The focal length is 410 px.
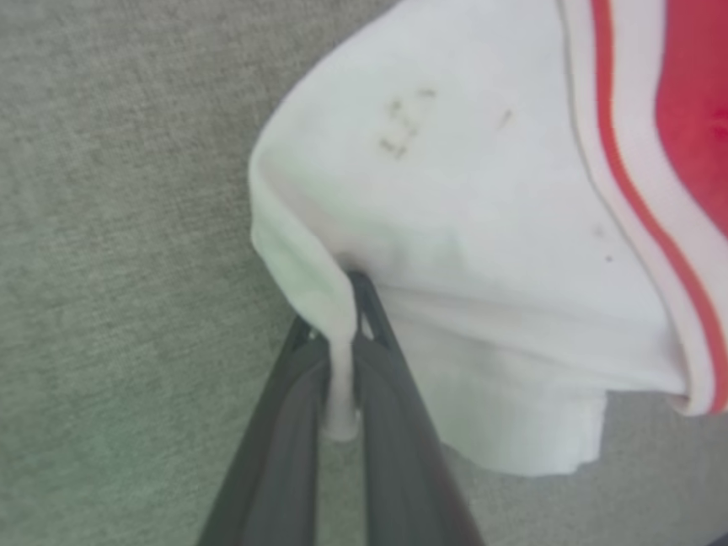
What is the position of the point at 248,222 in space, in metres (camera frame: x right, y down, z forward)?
(-0.024, -0.011, 0.086)

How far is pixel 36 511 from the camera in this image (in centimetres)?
9.1

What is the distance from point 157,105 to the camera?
7.7cm

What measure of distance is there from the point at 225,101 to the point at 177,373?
0.059 meters

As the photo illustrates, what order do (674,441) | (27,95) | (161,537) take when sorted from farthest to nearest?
1. (674,441)
2. (161,537)
3. (27,95)

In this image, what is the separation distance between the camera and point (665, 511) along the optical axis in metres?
0.145

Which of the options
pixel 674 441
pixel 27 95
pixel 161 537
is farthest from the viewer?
pixel 674 441

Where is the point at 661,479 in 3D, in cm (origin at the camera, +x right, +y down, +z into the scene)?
(10.1, 7.0, 14.0)

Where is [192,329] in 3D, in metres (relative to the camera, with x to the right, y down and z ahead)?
(-0.037, 0.012, 0.088)

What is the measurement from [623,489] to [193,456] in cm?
13.5

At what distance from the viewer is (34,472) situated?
0.088 metres

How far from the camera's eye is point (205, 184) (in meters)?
0.082

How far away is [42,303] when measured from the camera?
3.17 inches

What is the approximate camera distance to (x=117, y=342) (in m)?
0.085

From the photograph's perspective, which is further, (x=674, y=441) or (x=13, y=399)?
(x=674, y=441)

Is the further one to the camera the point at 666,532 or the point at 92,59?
the point at 666,532

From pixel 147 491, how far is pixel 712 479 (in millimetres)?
184

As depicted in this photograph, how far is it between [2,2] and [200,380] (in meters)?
0.083

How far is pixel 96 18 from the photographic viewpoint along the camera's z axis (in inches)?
2.84

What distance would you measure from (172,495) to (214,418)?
23 millimetres

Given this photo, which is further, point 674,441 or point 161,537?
point 674,441

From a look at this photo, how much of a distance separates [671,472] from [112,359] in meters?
0.174

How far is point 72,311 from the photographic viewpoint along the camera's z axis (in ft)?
0.269
